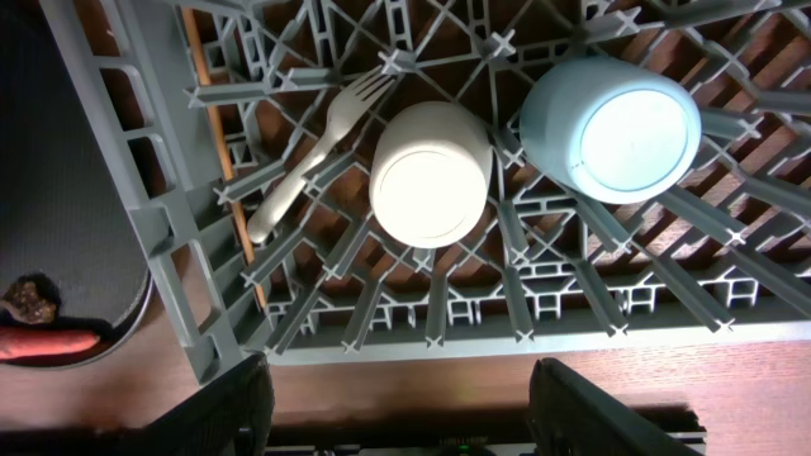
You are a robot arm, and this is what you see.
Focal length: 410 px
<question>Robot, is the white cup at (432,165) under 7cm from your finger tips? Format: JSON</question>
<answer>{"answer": false}</answer>
